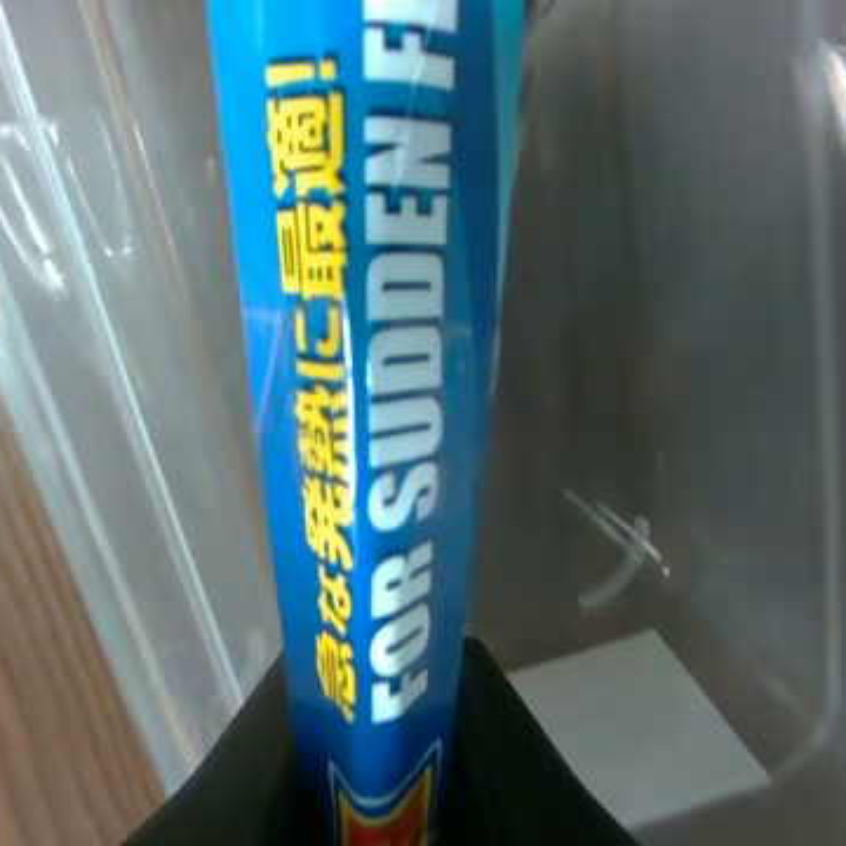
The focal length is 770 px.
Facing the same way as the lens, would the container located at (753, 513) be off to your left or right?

right

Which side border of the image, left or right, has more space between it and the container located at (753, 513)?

left

